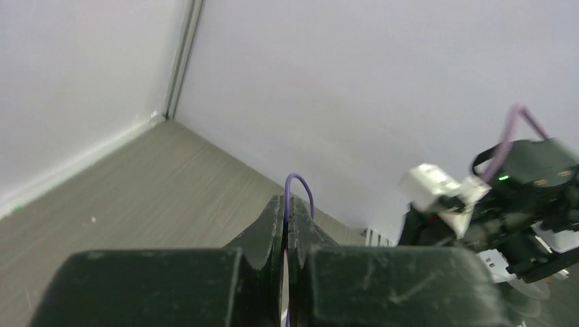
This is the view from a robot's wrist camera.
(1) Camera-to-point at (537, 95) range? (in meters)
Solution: 0.62 meters
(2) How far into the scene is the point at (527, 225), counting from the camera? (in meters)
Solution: 0.32 meters
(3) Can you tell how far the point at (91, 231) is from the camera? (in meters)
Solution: 0.57 meters
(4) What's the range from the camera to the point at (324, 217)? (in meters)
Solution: 0.89 meters
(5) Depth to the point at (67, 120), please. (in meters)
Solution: 0.58 meters
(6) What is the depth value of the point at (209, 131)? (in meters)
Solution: 0.92 meters
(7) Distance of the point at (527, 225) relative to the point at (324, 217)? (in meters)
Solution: 0.60 meters
